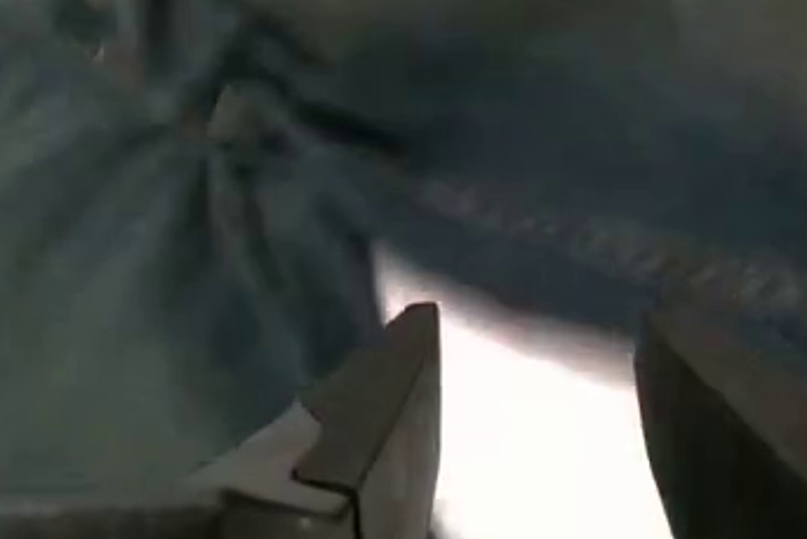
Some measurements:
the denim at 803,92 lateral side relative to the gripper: Right
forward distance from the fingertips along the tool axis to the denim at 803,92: 171 millimeters
